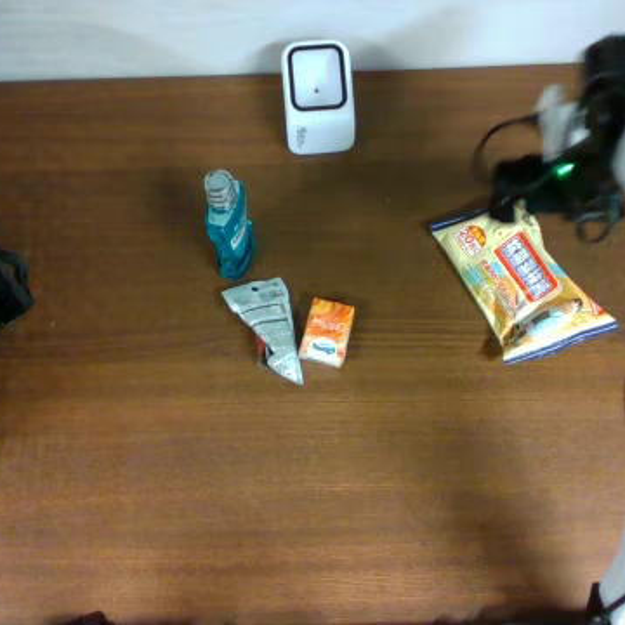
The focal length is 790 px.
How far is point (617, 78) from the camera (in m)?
0.71
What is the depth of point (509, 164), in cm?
83.6
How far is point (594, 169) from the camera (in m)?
0.74
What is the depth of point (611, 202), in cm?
82.7
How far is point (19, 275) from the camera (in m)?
0.61
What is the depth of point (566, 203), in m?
0.81
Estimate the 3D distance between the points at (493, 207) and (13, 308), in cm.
53.7
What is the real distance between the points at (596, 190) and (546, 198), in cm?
5.4
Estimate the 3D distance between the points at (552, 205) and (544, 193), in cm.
1.5
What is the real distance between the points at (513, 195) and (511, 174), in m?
0.02
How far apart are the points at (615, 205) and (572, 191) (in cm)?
7.3
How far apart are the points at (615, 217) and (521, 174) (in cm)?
11.7
